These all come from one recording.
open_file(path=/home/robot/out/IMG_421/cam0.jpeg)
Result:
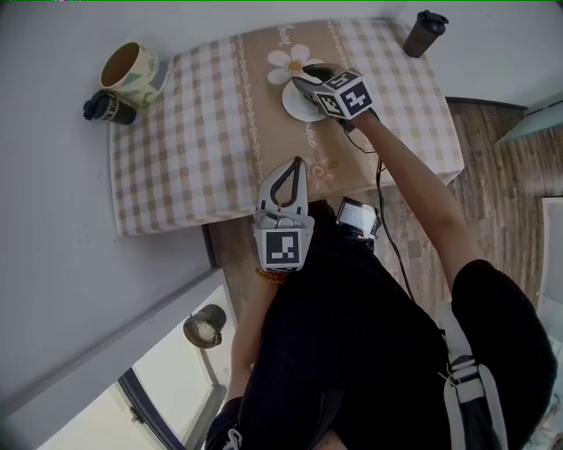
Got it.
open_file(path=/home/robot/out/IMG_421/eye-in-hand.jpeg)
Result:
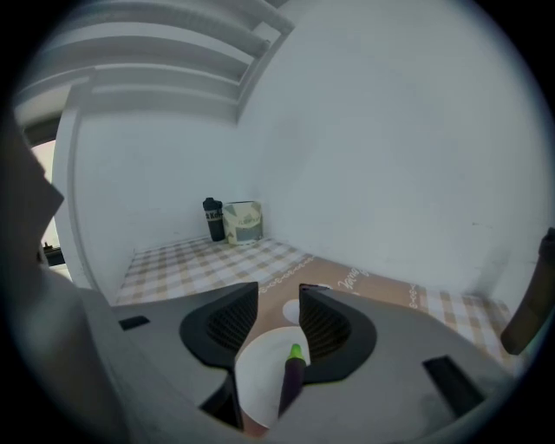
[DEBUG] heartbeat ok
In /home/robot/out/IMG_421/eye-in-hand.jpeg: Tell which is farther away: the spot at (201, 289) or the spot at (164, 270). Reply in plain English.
Of the two, the spot at (201, 289) and the spot at (164, 270), the farther is the spot at (164, 270).
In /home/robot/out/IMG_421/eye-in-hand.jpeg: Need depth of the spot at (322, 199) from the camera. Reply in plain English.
The depth at the spot at (322, 199) is 40.7 cm.
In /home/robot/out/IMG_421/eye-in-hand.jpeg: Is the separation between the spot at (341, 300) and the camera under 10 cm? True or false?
True
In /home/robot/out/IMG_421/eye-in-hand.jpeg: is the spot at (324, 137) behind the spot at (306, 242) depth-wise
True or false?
False
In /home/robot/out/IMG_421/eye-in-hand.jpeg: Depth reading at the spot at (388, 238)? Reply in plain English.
The camera sees the spot at (388, 238) at a depth of 27.8 cm.
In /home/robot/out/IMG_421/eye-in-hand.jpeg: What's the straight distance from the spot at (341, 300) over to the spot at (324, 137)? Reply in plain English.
The spot at (341, 300) and the spot at (324, 137) are 43.5 cm apart.
